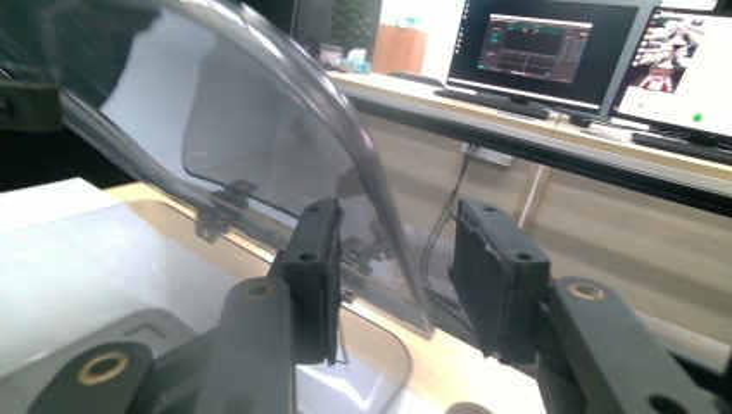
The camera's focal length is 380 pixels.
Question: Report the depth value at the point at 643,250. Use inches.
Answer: Roughly 44.9 in.

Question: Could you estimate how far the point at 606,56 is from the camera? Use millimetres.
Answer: Roughly 1297 mm.

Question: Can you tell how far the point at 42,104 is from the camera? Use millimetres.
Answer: Roughly 186 mm.

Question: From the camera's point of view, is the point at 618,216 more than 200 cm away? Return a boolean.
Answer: False

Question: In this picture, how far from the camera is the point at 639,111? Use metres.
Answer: Roughly 1.284 m.

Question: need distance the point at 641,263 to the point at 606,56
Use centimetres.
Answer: Roughly 71.5 cm.

